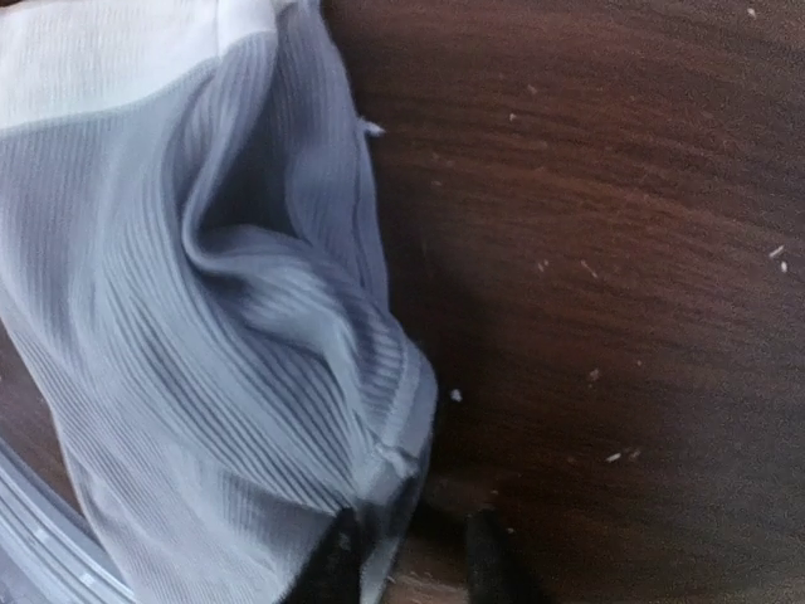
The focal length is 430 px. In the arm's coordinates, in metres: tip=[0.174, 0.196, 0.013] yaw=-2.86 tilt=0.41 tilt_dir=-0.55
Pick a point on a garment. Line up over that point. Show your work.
Garment: pixel (235, 386)
Where the gripper would land: (423, 511)
Offset right in the image ≈ -0.036 m
Offset up in the image ≈ 0.037 m
Image right, in the arm's axes = (cos(yaw), sin(yaw)) = (cos(-2.86), sin(-2.86)) = (-0.961, -0.278)
Image up, in the arm's axes = (-sin(yaw), cos(yaw)) = (0.278, -0.961)
Move = offset right * image right + offset up * image up = -0.036 * (-0.961, -0.278) + 0.037 * (0.278, -0.961) = (0.045, -0.026) m
New position = tip + move = (0.174, 0.196) + (0.045, -0.026) = (0.219, 0.170) m
Distance to move = sqrt(0.045^2 + (-0.026)^2) = 0.052 m
Lined up before moving (within 0.02 m)? 0.052 >= 0.02, so no
